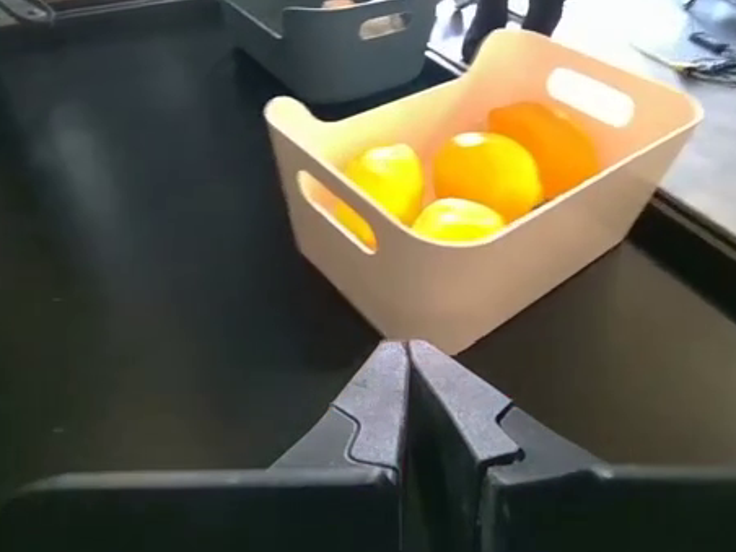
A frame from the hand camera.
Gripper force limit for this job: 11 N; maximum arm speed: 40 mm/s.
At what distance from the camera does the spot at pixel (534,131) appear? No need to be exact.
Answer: About 31 cm.
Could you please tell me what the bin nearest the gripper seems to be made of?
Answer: It seems to be made of smooth moulded plastic.
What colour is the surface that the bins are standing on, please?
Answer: The surface is black or very dark.
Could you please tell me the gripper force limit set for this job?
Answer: 11 N
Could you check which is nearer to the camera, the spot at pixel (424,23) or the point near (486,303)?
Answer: The point near (486,303).
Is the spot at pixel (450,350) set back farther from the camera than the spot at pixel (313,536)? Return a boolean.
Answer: True
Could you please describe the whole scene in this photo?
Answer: A pale open bin holding yellow and orange fruit sits on a dark surface, with a closed gripper pointing towards it from the bottom of the view. Behind it is a second, grey bin, partly cut off by the top edge. Bright light falls on the area at the upper right.
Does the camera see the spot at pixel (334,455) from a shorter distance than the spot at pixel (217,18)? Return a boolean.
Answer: True
